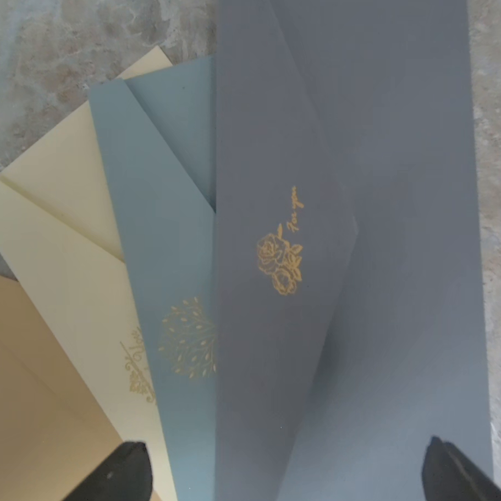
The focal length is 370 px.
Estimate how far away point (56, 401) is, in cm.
15.4
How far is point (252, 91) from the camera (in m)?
0.152
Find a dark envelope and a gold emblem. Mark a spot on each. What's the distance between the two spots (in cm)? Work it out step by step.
Dark envelope: at (352, 50), depth ≈ 15.7 cm
Gold emblem: at (187, 341), depth ≈ 15.1 cm
Difference across the image ≈ 13.3 cm
Depth difference = 15.7 − 15.1 = 0.6 cm
Distance = √(difference across the image² + depth difference²) = √(13.3² + 0.6²) = 13.3 cm
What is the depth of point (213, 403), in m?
0.148
